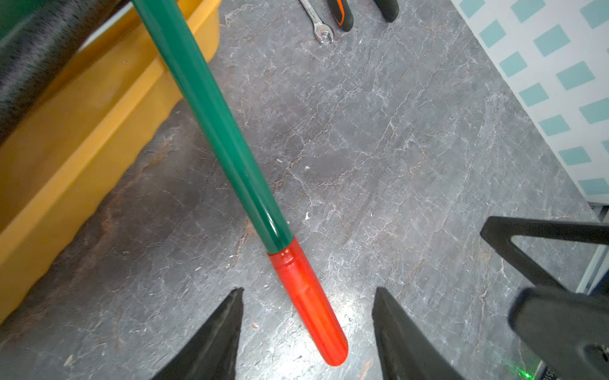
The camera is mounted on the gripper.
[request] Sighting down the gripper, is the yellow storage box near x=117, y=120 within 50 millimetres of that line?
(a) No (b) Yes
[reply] (a)
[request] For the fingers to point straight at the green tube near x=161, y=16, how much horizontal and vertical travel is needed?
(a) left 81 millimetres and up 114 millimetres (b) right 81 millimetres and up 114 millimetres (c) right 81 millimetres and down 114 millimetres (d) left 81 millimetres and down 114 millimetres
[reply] (a)
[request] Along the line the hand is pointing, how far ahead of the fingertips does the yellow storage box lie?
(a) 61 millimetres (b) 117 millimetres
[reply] (a)
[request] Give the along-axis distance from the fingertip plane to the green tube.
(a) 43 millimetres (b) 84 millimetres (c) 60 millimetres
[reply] (b)
